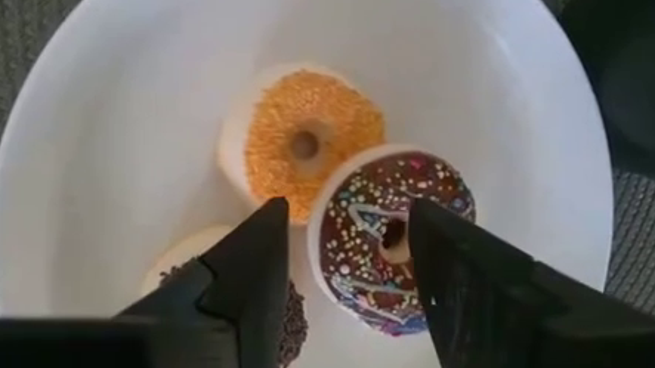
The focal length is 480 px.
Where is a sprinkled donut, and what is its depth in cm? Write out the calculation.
Location: (360, 250)
Edges: (351, 312), (420, 152)
Size in pixels = sqrt((420 - 351)**2 + (312 - 152)**2) = 174 px
Real size ~ 4.6 cm
Distance = focal length * real size / size in pixels = 480 * 4.6 / 174 = 12.7 cm
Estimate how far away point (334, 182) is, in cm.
12.7
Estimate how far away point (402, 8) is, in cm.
16.7
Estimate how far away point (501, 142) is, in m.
0.179
